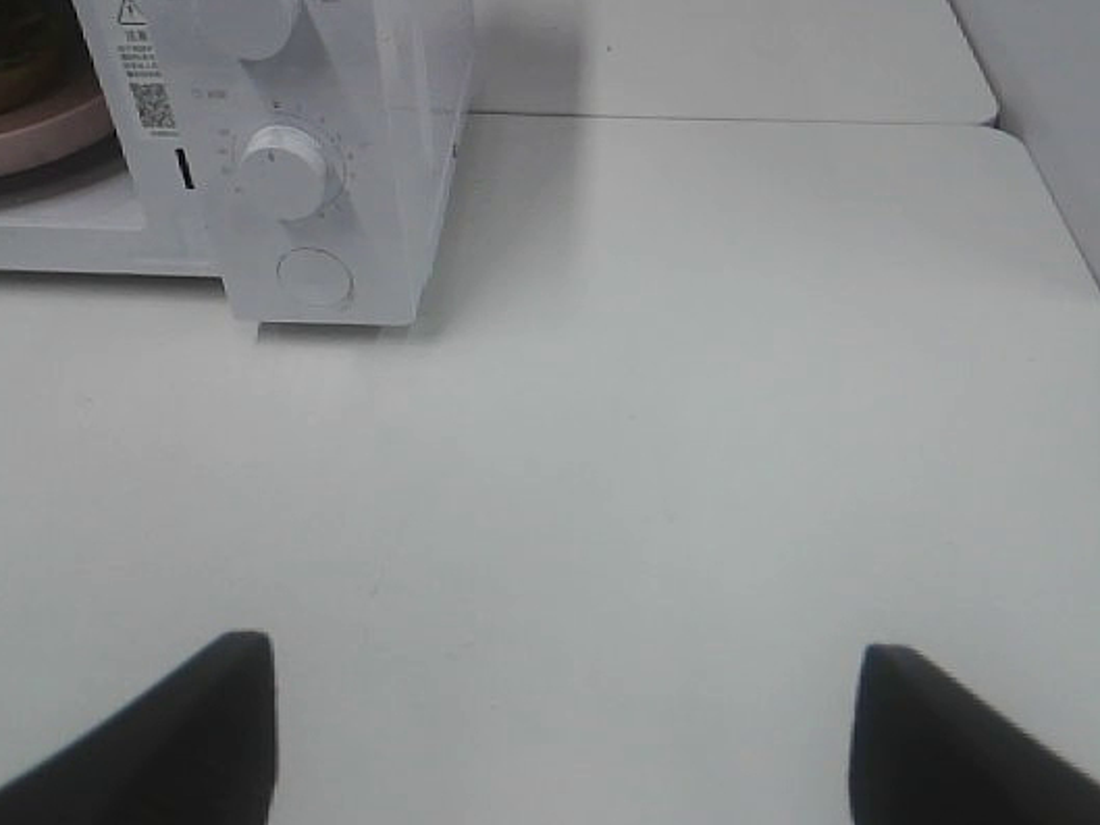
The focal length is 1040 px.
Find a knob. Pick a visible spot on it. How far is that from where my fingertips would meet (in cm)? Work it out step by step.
Where the fingertips would meet: pixel (576, 710), depth ≈ 12.0 cm
Knob: pixel (244, 15), depth ≈ 39.6 cm
Ahead = object depth − fingertip depth = 39.6 − 12.0 = 27.6 cm
Right of the fingertips ≈ -12.5 cm
Down from the fingertips ≈ -19.2 cm
Straight-line distance = √(ahead² + right² + down²) = √(27.6² + (-12.5)² + (-19.2)²) = 35.9 cm
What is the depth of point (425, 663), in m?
0.405
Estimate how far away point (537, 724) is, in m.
0.389
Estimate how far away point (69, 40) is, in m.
0.599
